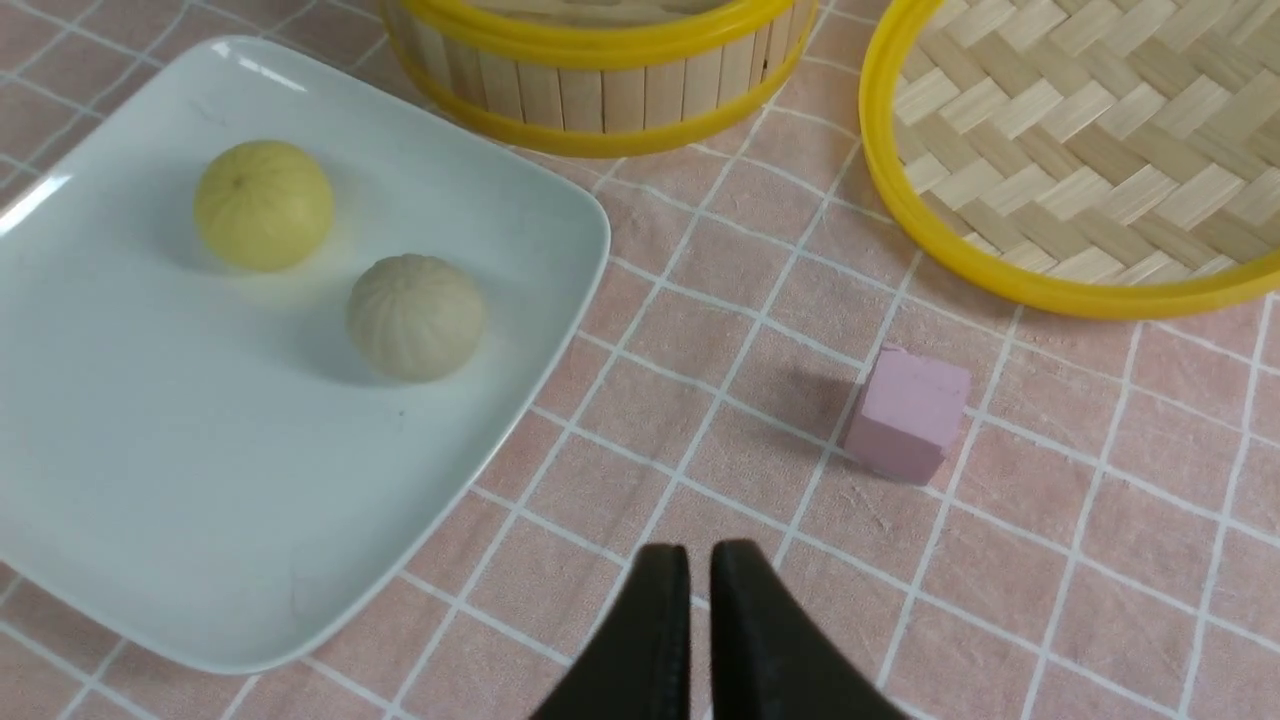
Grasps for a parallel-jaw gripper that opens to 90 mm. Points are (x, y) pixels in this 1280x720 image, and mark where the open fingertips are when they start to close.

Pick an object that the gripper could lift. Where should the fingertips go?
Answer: [[332, 368], [509, 304]]

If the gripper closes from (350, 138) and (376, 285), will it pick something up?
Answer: No

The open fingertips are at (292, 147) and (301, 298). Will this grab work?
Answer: Yes

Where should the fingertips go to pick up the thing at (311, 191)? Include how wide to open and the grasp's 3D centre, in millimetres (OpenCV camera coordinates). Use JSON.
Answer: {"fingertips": [[185, 261], [357, 186]], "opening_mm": 77, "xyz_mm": [-167, -67, 396]}

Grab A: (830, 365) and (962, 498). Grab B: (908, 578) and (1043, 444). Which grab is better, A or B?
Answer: A

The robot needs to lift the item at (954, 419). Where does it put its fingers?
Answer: [[828, 400], [971, 454]]

